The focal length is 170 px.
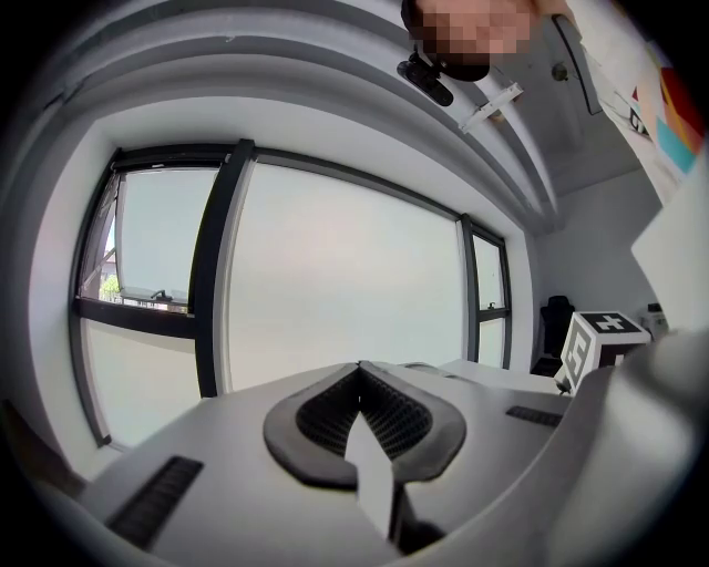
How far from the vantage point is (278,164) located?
0.748 m

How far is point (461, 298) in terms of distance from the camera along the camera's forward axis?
48.70 inches

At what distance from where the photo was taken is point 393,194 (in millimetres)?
1035

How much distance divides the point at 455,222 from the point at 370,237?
93.5 centimetres

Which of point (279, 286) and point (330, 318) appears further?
point (330, 318)

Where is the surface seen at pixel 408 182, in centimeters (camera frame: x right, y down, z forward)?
(33.8, -65.3, 96.8)

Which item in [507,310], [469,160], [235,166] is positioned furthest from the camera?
[507,310]

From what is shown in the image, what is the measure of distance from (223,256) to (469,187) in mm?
1456

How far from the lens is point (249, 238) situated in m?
0.672

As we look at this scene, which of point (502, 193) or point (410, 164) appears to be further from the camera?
point (502, 193)

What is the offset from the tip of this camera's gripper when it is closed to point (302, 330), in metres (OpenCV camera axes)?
(-0.251, 0.168, 0.618)

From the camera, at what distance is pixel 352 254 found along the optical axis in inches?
34.52

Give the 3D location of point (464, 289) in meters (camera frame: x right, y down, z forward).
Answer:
(0.902, 0.061, 1.250)

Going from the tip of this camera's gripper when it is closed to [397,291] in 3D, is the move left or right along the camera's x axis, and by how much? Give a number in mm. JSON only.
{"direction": "right", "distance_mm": 233}

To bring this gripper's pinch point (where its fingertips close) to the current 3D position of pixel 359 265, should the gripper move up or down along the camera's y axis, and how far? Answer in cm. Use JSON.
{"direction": "up", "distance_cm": 14.4}

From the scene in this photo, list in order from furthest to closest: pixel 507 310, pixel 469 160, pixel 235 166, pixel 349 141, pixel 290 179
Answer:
1. pixel 507 310
2. pixel 469 160
3. pixel 290 179
4. pixel 349 141
5. pixel 235 166

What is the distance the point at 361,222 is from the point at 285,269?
496 millimetres

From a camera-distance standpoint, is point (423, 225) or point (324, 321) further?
point (423, 225)

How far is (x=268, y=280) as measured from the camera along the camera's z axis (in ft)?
2.272

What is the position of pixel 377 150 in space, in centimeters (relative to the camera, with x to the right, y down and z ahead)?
(10.8, -68.4, 72.9)

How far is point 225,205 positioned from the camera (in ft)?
1.837

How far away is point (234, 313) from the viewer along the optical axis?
0.616 metres

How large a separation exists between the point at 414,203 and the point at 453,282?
681 mm

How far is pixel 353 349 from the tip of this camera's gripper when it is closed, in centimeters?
76.4

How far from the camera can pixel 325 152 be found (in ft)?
2.464

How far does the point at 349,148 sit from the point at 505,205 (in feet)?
5.133

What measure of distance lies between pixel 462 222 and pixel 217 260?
5.603 feet
